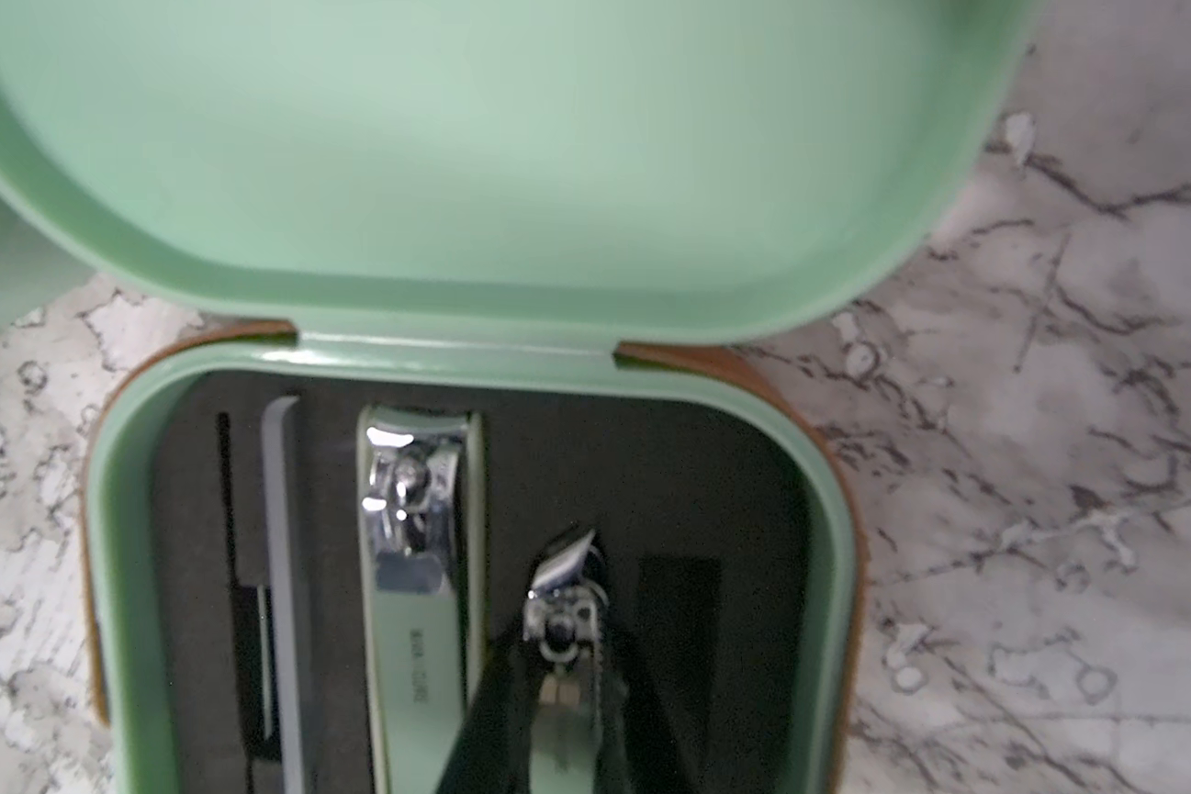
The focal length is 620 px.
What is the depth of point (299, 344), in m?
0.075
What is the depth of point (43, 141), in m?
0.060
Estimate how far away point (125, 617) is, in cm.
9.3
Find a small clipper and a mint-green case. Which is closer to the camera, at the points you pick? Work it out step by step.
Small clipper: at (419, 450), depth ~ 8.6 cm
Mint-green case: at (492, 83), depth ~ 5.4 cm
Depths: 5.4 < 8.6
Answer: mint-green case
